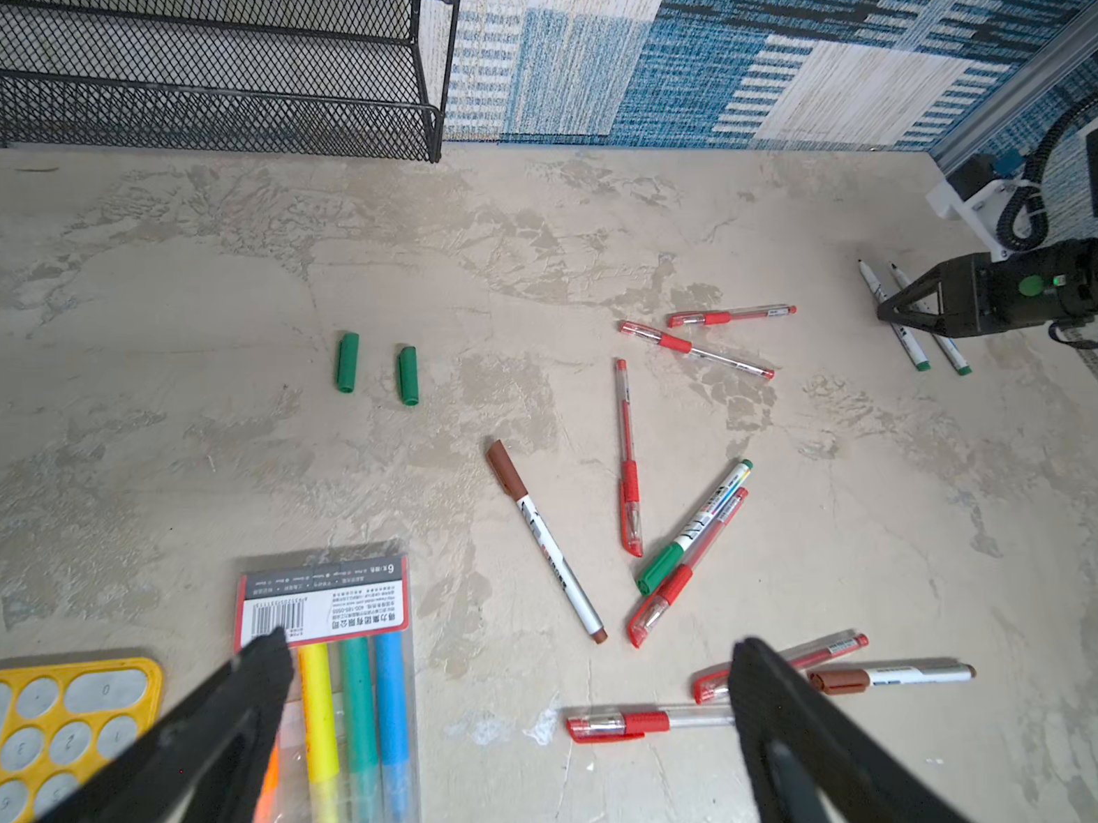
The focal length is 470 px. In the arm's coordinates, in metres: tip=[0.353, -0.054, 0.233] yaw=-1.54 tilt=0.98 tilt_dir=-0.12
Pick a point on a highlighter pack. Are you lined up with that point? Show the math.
Highlighter pack: at (341, 781)
Where the gripper would land if lowered vertically: (436, 666)
Error right in the image ≈ -0.046 m
Error up in the image ≈ -0.049 m
Image right, in the arm's axes = (cos(yaw), sin(yaw)) = (cos(-1.54), sin(-1.54)) = (0.031, -1.000)
Image up, in the arm's axes = (-sin(yaw), cos(yaw)) = (1.000, 0.031)
Move = error right × image right + error up × image up = -0.046 × (0.031, -1.000) + (-0.049) × (1.000, 0.031) = (-0.050, 0.044) m
Goal = tip + move = (0.353, -0.054) + (-0.050, 0.044) = (0.303, -0.010) m
Length of the move = √((-0.050)² + 0.044²) = 0.067 m
Lined up (within 0.02 m)? 0.067 ≥ 0.02, so no
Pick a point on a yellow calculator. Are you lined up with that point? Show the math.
Yellow calculator: at (43, 722)
Where the gripper would land if lowered vertically: (436, 666)
Error right in the image ≈ -0.188 m
Error up in the image ≈ -0.022 m
Image right, in the arm's axes = (cos(yaw), sin(yaw)) = (cos(-1.54), sin(-1.54)) = (0.031, -1.000)
Image up, in the arm's axes = (-sin(yaw), cos(yaw)) = (1.000, 0.031)
Move = error right × image right + error up × image up = -0.188 × (0.031, -1.000) + (-0.022) × (1.000, 0.031) = (-0.028, 0.187) m
Goal = tip + move = (0.353, -0.054) + (-0.028, 0.187) = (0.325, 0.133) m
Length of the move = √((-0.028)² + 0.187²) = 0.189 m
Lined up (within 0.02 m)? 0.189 ≥ 0.02, so no
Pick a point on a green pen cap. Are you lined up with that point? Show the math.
Green pen cap: at (406, 368)
Where the gripper would land if lowered vertically: (436, 666)
Error right in the image ≈ -0.036 m
Error up in the image ≈ 0.183 m
Image right, in the arm's axes = (cos(yaw), sin(yaw)) = (cos(-1.54), sin(-1.54)) = (0.031, -1.000)
Image up, in the arm's axes = (-sin(yaw), cos(yaw)) = (1.000, 0.031)
Move = error right × image right + error up × image up = -0.036 × (0.031, -1.000) + 0.183 × (1.000, 0.031) = (0.182, 0.042) m
Goal = tip + move = (0.353, -0.054) + (0.182, 0.042) = (0.535, -0.012) m
Length of the move = √(0.182² + 0.042²) = 0.187 m
Lined up (within 0.02 m)? 0.187 ≥ 0.02, so no
